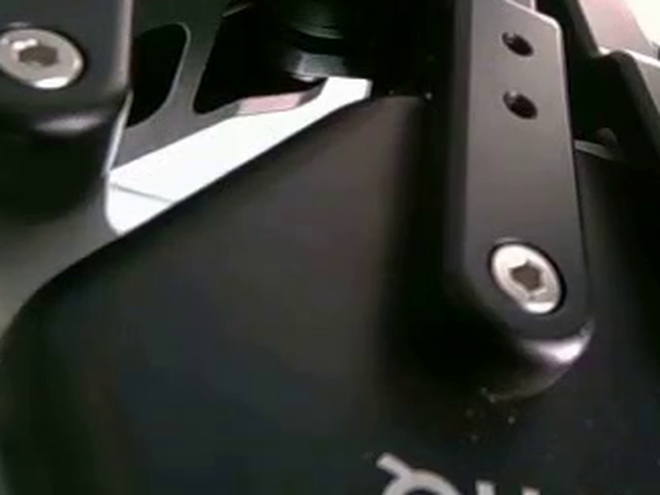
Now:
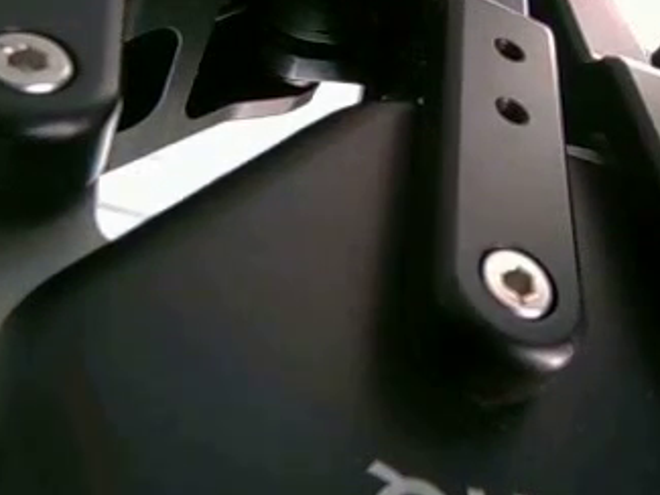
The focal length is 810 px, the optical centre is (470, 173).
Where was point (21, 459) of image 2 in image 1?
on the gripper
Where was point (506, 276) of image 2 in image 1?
moved
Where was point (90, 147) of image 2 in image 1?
on the gripper
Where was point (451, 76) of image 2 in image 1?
on the gripper
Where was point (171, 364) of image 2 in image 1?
on the gripper
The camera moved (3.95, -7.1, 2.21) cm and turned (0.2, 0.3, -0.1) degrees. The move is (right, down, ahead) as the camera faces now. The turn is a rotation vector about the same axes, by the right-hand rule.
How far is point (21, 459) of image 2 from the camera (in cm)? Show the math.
Same point in image 1: it moves with the camera, so can't triangulate
Depth ≈ 5.5 cm
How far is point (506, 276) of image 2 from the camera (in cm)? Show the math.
Same point in image 1: it moved, so can't triangulate
Depth ≈ 7.2 cm
